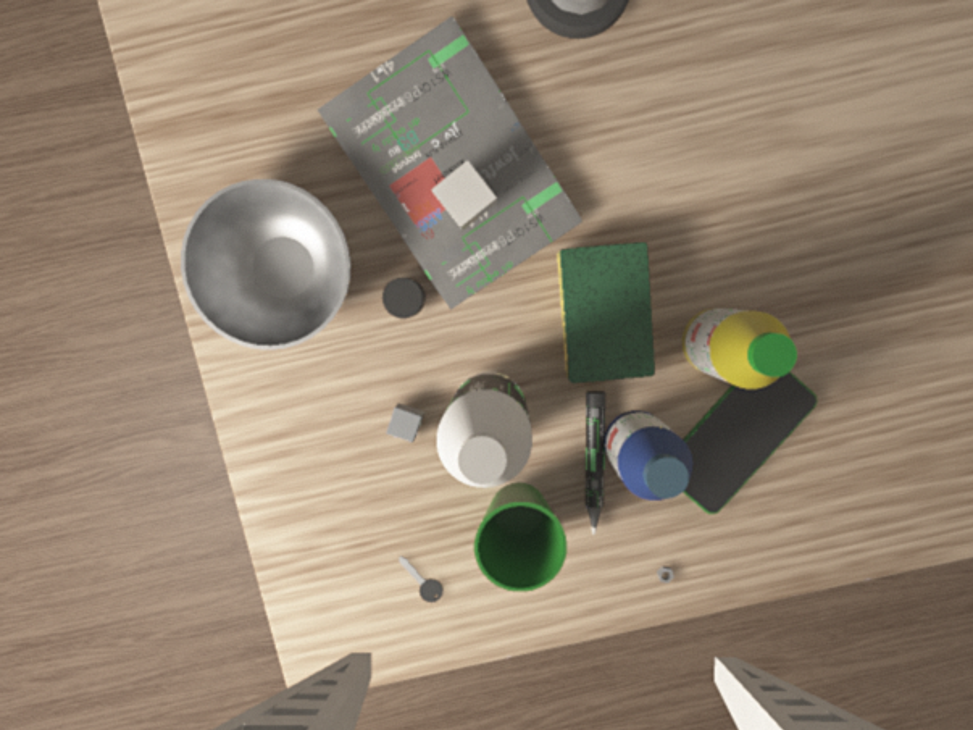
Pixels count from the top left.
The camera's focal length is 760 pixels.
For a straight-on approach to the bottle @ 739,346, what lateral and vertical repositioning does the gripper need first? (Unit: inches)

Right 6.2 inches, up 2.8 inches

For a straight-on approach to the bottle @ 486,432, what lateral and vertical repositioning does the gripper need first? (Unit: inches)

Left 0.8 inches, up 0.6 inches

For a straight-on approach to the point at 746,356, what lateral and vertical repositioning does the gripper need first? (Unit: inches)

Right 6.3 inches, up 2.5 inches

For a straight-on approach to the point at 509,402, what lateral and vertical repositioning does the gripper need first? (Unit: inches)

Left 0.2 inches, up 1.2 inches

